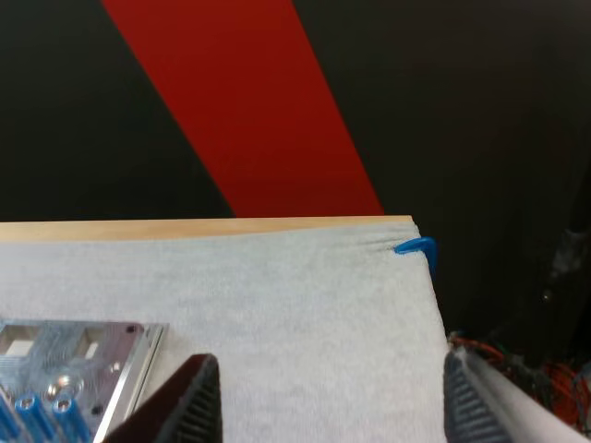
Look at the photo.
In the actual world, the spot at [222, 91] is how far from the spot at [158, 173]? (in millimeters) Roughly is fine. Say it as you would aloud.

Two hundred twenty-six millimetres.

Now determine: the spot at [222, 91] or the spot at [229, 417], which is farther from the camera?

The spot at [222, 91].

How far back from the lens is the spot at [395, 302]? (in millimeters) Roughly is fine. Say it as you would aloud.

Six hundred seventy-one millimetres.

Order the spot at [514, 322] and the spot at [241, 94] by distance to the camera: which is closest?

The spot at [241, 94].

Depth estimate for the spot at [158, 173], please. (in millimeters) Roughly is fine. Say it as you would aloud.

One thousand one hundred twenty-two millimetres.

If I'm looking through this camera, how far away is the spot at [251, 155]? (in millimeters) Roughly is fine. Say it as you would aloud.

One thousand one hundred millimetres.

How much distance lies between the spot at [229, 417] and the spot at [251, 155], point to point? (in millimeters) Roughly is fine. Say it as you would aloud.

Six hundred thirty-six millimetres.

